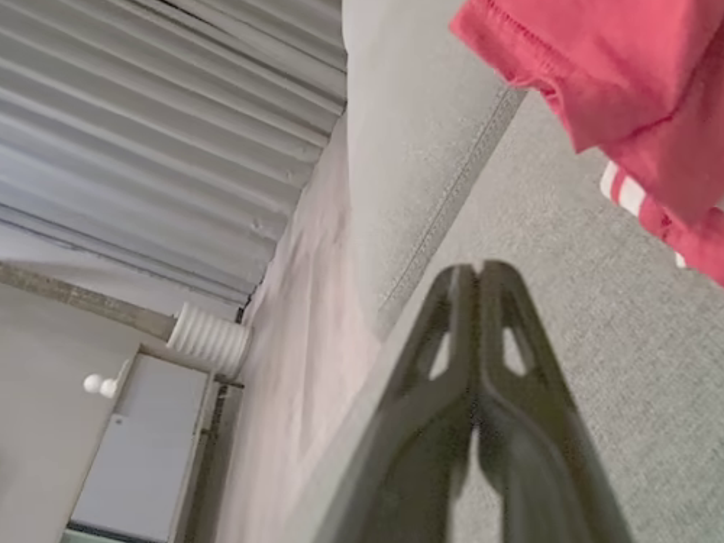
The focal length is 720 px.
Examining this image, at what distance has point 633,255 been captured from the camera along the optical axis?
219mm

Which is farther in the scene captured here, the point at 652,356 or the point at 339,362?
the point at 339,362

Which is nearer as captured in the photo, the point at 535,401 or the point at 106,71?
the point at 535,401

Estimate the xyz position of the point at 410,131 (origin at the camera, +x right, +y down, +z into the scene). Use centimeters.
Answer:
(4.6, -13.4, 67.4)

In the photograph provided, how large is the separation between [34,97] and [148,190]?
709 millimetres

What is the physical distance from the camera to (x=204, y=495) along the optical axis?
125.10 inches

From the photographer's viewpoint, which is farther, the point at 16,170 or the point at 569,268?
the point at 16,170

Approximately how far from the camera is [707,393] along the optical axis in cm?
17.2

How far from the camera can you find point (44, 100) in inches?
151.19

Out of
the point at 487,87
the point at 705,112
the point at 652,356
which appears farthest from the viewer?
the point at 487,87

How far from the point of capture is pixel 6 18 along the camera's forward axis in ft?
11.938

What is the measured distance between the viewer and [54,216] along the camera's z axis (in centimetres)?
413.8

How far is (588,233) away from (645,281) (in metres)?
0.045

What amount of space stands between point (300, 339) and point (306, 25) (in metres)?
1.814

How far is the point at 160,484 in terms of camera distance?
107.32 inches

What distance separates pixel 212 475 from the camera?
10.610ft

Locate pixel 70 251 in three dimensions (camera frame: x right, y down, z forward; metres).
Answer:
(-1.595, -0.120, 4.223)

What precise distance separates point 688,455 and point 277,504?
2009mm

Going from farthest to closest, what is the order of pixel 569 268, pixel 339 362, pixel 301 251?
pixel 301 251
pixel 339 362
pixel 569 268

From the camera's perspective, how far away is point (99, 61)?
3743mm

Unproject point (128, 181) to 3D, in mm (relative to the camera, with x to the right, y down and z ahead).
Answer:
(-1246, -492, 4058)

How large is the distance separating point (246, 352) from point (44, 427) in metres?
0.913

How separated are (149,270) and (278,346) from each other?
5.395ft
